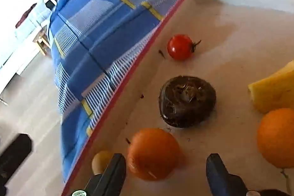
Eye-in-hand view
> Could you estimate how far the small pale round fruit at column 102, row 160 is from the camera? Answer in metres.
0.146
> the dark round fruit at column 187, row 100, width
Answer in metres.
0.045
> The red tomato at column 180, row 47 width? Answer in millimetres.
27
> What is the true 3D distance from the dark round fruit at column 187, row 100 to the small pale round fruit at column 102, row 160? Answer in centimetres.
8.2
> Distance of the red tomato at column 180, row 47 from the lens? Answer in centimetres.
17.9
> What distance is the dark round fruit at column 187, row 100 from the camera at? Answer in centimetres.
14.1
